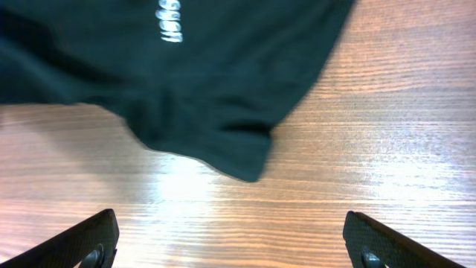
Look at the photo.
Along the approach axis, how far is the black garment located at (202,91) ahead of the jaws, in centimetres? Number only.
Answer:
16.8
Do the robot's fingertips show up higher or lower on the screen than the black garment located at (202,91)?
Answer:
lower
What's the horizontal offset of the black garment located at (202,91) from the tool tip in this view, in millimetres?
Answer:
left: 35
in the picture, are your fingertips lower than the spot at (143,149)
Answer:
yes
